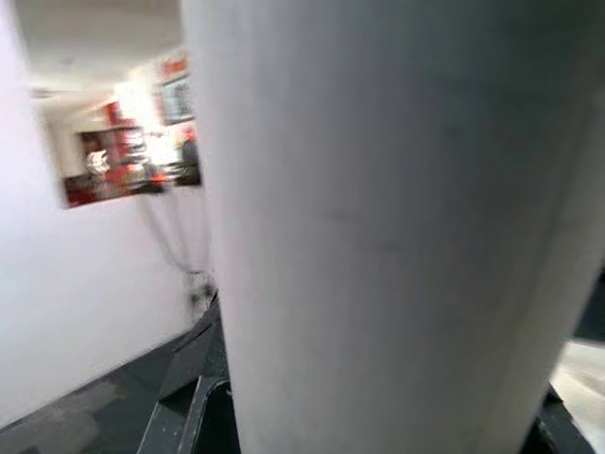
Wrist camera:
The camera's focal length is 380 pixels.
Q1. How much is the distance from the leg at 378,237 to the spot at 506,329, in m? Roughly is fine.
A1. approx 0.02 m

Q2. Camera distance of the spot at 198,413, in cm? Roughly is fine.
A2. Roughly 6 cm.

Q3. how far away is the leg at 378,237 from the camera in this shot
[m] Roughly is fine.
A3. Approximately 0.05 m.

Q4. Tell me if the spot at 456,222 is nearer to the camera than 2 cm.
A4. nope

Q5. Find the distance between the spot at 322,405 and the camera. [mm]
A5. Depth: 57 mm.

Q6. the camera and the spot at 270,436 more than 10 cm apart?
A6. nope

